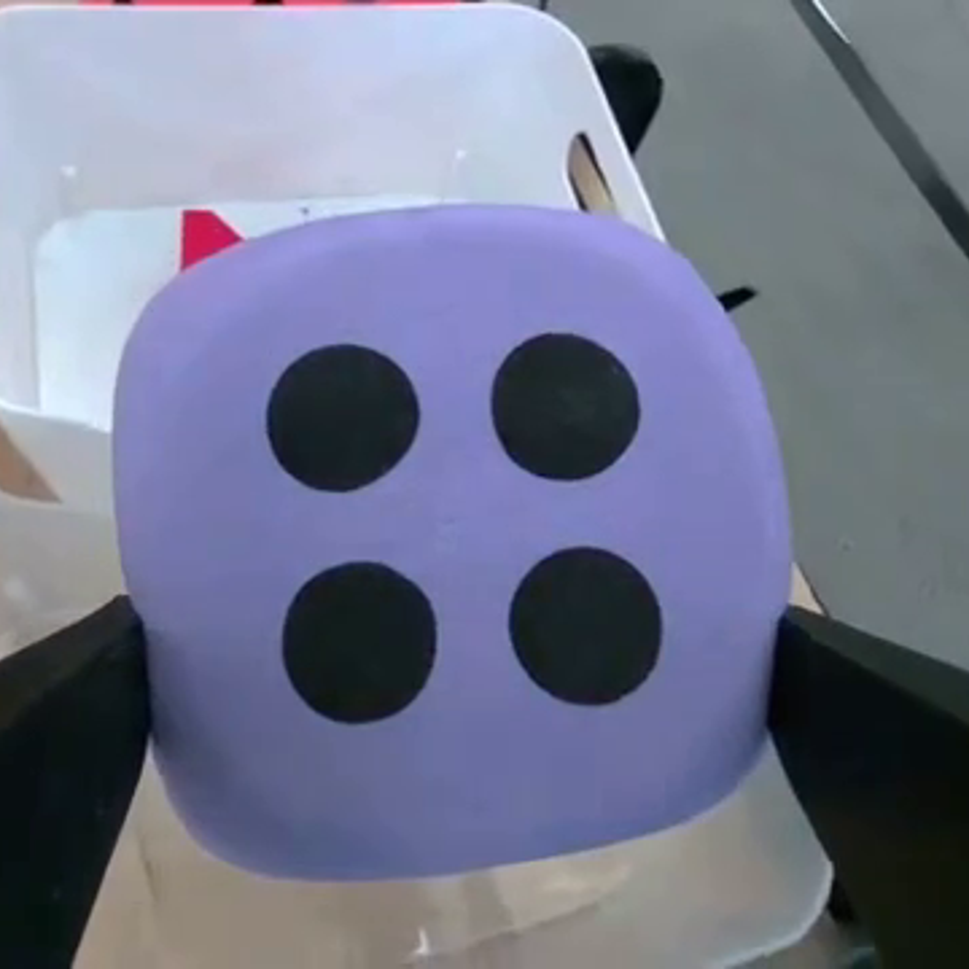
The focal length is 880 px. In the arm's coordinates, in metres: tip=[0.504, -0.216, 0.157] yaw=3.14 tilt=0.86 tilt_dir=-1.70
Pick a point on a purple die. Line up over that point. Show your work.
Purple die: pixel (445, 539)
Going straight down, the gripper lands at: (466, 636)
Error right in the picture ≈ -0.006 m
Error up in the picture ≈ 0.006 m
Picture right, in the arm's axes = (cos(yaw), sin(yaw)) = (cos(3.14), sin(3.14)) = (-1.000, 0.002)
Picture up, in the arm's axes = (-sin(yaw), cos(yaw)) = (-0.002, -1.000)
Move = error right * picture right + error up * picture up = -0.006 * (-1.000, 0.002) + 0.006 * (-0.002, -1.000) = (0.006, -0.006) m
New position = tip + move = (0.504, -0.216) + (0.006, -0.006) = (0.510, -0.222) m
Length of the move = sqrt(0.006^2 + (-0.006)^2) = 0.008 m
Lined up already (within 0.02 m)? 0.008 < 0.02, so yes
